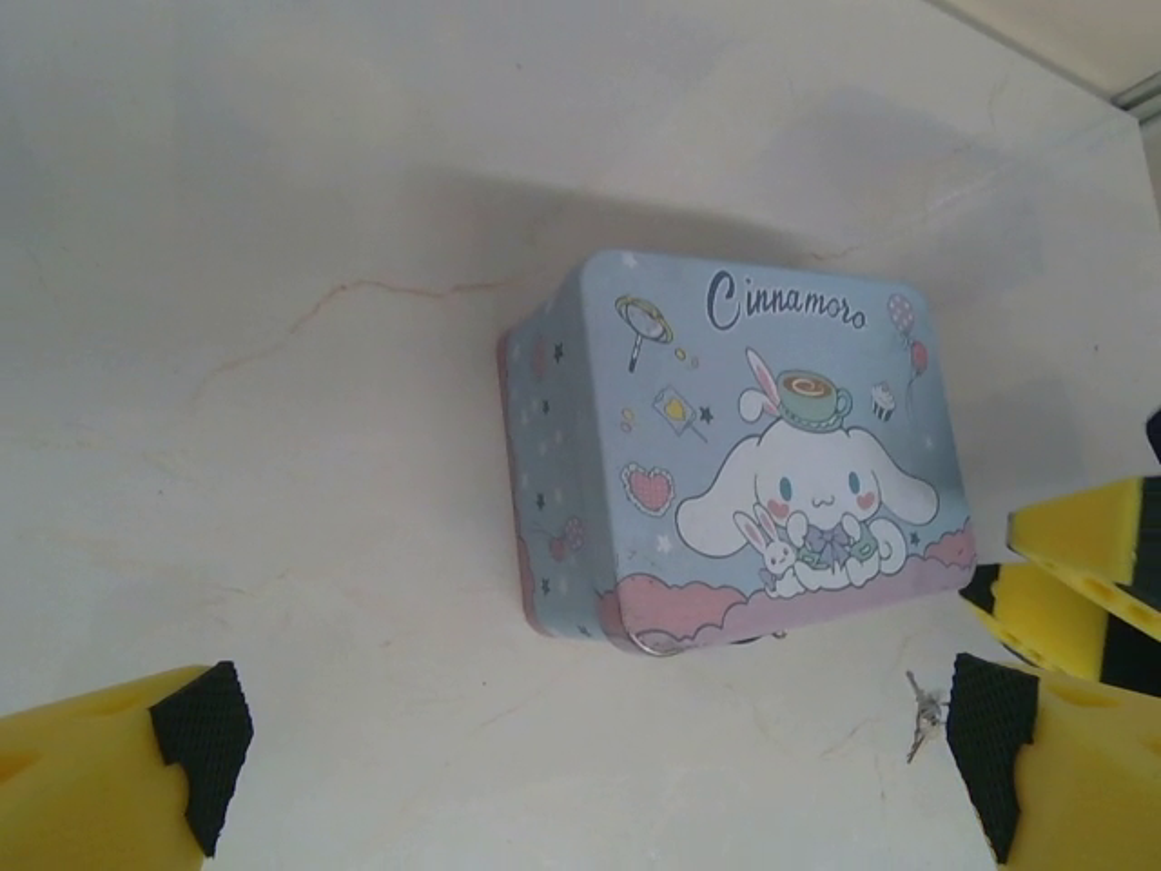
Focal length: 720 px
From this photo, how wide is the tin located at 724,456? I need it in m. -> 0.129
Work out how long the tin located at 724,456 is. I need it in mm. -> 185
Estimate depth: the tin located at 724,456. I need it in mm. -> 237
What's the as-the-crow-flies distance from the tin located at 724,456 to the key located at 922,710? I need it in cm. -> 22.4
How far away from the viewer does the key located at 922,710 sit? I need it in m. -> 0.363
